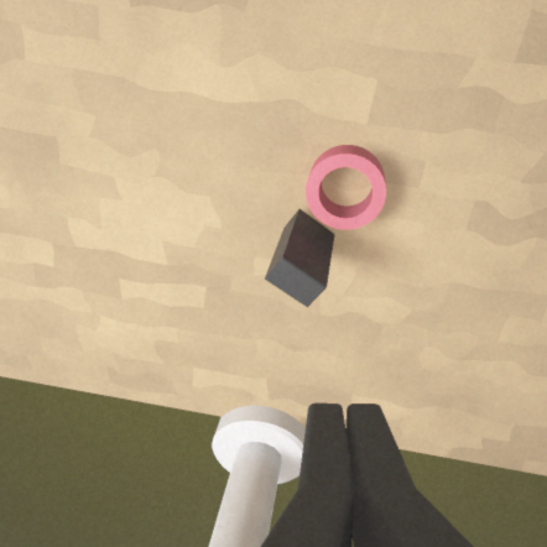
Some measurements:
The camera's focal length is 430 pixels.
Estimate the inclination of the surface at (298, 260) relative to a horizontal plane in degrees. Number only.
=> 89
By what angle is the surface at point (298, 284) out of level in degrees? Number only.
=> 0
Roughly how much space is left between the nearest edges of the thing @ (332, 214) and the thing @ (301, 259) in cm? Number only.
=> 0.9
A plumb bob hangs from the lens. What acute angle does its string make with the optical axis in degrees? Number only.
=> 34
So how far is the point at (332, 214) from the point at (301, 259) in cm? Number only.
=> 4.1
